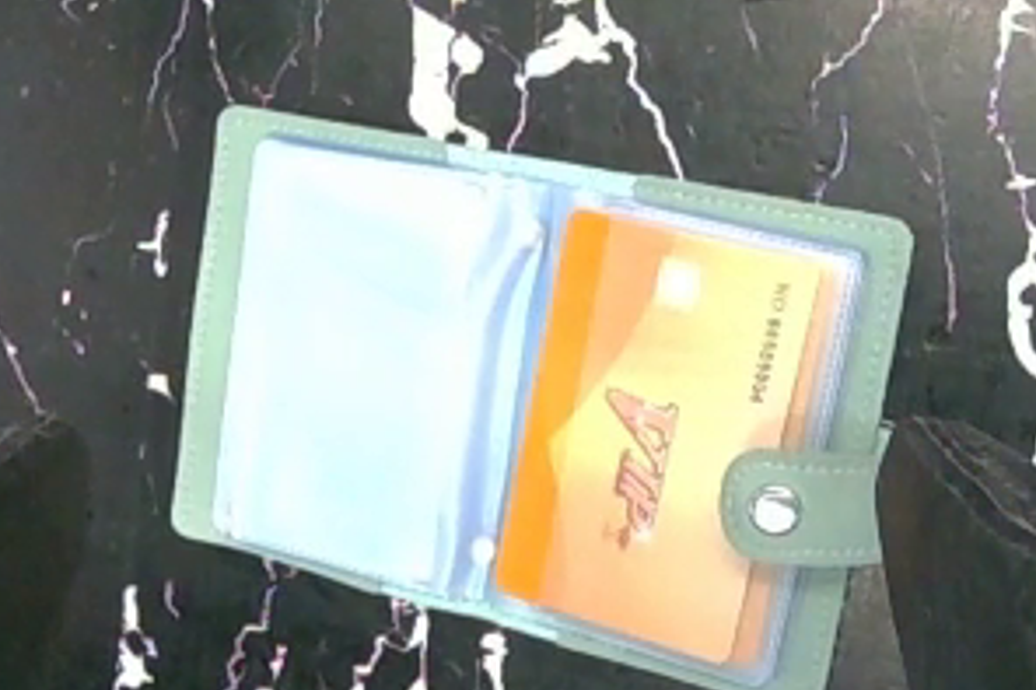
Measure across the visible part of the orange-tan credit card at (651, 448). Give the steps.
Real span: about 8.6 cm
Edge pixels: (613, 629), (698, 232)
Apparent span = sqrt((698 - 613)^2 + (629 - 232)^2) = 406 px
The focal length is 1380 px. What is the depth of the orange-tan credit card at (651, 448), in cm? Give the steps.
Distance = focal length * real span / apparent span = 1380 * 8.6 / 406 = 29.2 cm
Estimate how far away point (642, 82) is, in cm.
29.1
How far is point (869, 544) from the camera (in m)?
0.259
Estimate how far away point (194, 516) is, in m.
0.332
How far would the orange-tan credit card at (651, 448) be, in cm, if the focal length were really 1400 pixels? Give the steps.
Distance = focal length * real span / apparent span = 1400 * 8.6 / 406 = 29.7 cm
